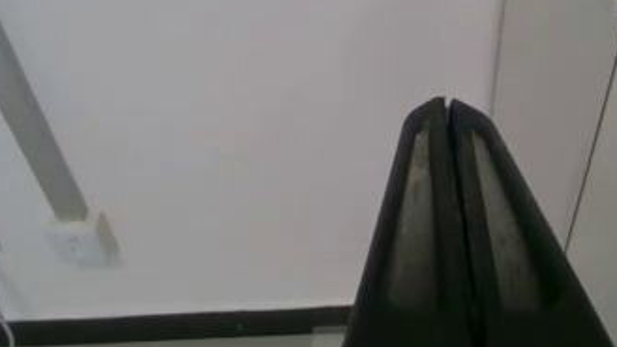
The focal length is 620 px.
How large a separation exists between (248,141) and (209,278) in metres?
0.27

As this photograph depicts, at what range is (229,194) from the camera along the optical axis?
0.80m

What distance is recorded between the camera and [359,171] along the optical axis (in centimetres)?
76.6

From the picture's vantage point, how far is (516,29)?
0.55 metres

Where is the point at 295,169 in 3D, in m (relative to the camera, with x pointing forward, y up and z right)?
(0.769, 0.005, -0.014)

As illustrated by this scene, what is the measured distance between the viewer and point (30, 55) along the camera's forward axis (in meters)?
0.68

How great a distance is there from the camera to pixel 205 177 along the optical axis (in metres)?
0.78

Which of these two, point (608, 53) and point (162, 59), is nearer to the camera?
point (608, 53)

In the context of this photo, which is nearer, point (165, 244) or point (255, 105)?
point (255, 105)

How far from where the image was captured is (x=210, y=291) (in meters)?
0.94

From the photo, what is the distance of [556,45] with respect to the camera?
42.7 centimetres

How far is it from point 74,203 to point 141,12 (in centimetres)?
29.4

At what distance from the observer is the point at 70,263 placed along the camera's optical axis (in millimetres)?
907

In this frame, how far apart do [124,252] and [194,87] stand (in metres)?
0.31

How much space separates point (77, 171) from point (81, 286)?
23.6cm

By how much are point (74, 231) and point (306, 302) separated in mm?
342

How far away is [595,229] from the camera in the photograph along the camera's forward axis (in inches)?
16.96

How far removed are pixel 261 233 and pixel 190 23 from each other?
322 mm

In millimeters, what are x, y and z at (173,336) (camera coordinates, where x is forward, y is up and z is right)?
(1013, -255, -207)

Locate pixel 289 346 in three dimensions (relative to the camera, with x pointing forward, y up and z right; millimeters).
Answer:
(992, -272, -26)

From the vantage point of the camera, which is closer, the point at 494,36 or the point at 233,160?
the point at 494,36

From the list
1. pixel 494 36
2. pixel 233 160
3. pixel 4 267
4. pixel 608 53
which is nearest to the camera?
pixel 608 53

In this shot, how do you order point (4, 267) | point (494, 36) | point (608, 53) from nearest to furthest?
point (608, 53) < point (494, 36) < point (4, 267)
